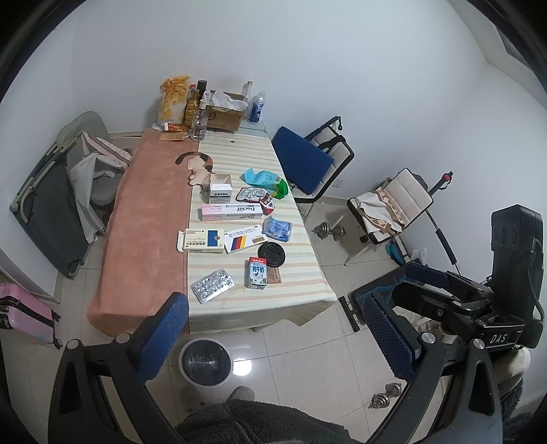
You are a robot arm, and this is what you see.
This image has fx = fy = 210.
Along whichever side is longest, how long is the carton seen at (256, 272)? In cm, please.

9.0 cm.

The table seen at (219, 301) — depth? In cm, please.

52.0 cm.

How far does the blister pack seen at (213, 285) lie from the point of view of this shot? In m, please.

0.536 m.

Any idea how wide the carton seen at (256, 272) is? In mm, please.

60 mm.

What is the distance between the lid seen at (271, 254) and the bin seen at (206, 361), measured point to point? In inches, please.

28.9 in.

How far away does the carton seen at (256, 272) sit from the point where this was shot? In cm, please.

57.4 cm.

